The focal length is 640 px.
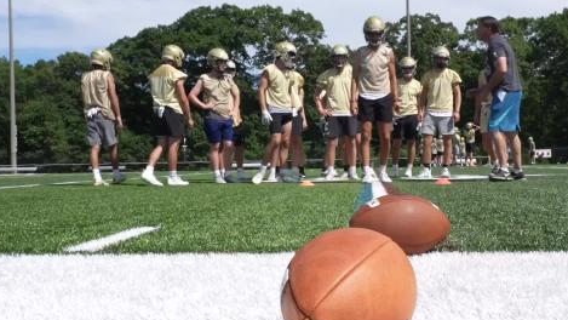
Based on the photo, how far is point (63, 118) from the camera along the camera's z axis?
58.4 metres

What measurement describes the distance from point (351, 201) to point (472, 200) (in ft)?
3.87

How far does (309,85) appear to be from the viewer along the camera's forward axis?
171 ft

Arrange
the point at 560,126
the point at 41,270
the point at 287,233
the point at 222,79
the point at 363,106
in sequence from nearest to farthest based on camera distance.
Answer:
the point at 41,270 < the point at 287,233 < the point at 363,106 < the point at 222,79 < the point at 560,126

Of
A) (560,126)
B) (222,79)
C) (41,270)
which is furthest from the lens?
(560,126)

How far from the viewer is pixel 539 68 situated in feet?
182

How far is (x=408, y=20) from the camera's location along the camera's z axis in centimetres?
3330

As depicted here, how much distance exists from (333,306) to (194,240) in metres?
2.39

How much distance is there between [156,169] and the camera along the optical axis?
40273 millimetres

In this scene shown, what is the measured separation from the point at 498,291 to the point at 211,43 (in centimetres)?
5280

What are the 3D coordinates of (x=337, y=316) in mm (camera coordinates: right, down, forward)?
(141, 414, 1689)

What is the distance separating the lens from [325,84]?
10.8m

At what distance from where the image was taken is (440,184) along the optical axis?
28.4 feet

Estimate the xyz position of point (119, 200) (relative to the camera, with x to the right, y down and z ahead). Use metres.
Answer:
(-1.80, 0.44, 7.11)

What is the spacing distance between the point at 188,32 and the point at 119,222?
170ft

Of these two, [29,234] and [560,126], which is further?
[560,126]

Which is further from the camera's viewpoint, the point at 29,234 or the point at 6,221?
the point at 6,221

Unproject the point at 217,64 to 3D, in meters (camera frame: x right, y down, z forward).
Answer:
(-1.09, -1.56, 10.55)

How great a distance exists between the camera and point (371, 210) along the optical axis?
3.45 m

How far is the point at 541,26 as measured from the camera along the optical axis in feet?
185

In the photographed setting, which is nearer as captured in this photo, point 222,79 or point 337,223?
point 337,223

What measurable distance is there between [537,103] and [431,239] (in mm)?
54982

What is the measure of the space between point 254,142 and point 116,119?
41.2m
